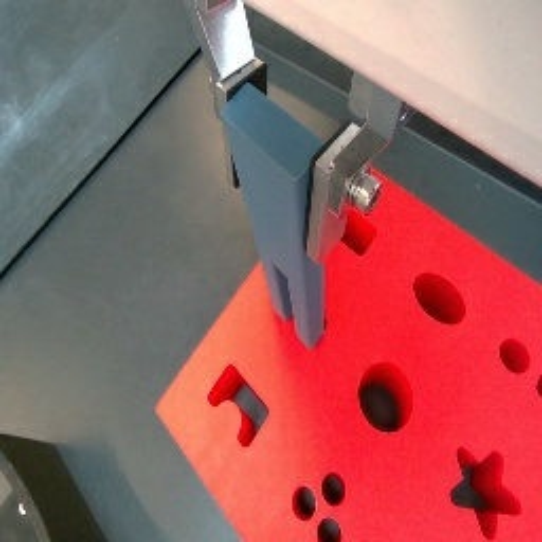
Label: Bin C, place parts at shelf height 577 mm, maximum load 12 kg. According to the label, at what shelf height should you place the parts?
The label says to place the parts at a shelf height of 577 mm.

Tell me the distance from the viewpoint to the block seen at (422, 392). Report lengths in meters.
Around 0.217 meters.

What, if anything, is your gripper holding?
I am holding a blue-grey block with a notch in its lower end.

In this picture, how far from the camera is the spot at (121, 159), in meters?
The camera is 0.406 meters from the spot at (121, 159).

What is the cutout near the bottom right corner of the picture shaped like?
It is shaped like a star.

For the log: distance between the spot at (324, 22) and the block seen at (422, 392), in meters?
Around 0.194 meters, point to point.

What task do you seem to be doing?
I seem to be fitting a piece into a matching hole, as in a shape-sorting or peg-insertion task.

